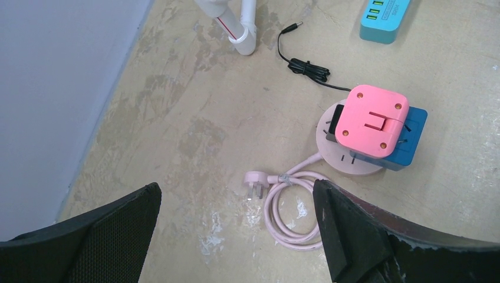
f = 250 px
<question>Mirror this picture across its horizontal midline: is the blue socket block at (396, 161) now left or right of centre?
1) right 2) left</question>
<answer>1) right</answer>
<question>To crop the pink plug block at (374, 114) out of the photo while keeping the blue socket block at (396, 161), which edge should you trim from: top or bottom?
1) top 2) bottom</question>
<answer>1) top</answer>
